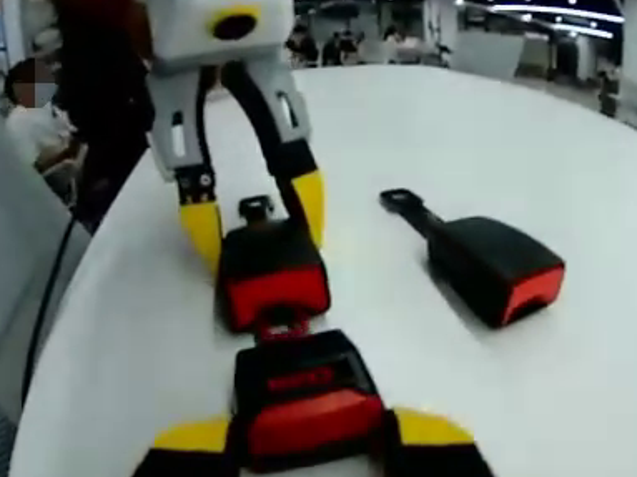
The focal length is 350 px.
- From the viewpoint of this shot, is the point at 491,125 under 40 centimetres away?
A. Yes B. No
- B
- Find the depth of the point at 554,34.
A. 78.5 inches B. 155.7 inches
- B
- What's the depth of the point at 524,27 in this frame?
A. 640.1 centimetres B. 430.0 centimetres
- B
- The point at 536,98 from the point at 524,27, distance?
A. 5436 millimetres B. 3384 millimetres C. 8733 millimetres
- A
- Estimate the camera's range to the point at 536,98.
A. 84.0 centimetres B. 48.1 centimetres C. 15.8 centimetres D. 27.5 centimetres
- A
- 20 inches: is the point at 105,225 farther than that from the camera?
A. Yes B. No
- B
